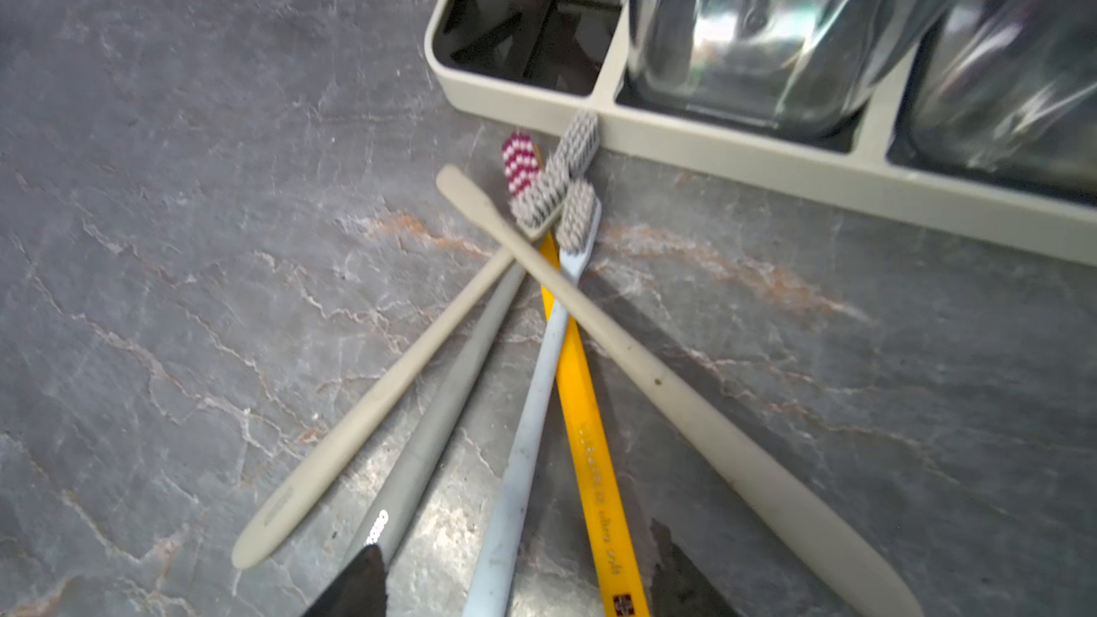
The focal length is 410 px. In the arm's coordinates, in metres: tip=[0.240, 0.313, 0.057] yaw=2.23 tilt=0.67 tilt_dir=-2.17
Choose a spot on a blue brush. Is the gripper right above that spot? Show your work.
Blue brush: pixel (516, 465)
Going straight down, the gripper lands at: (549, 523)
Offset right in the picture ≈ -0.009 m
Offset up in the picture ≈ 0.018 m
Picture right, in the arm's axes = (cos(yaw), sin(yaw)) = (cos(2.23), sin(2.23)) = (-0.612, 0.790)
Picture up, in the arm's axes = (-sin(yaw), cos(yaw)) = (-0.790, -0.612)
Move = offset right * picture right + offset up * picture up = -0.009 * (-0.612, 0.790) + 0.018 * (-0.790, -0.612) = (-0.009, -0.018) m
New position = tip + move = (0.240, 0.313) + (-0.009, -0.018) = (0.231, 0.295) m
Distance to move = sqrt((-0.009)^2 + (-0.018)^2) = 0.02012 m
Lined up (within 0.02 m)? 0.02012 >= 0.02, so no
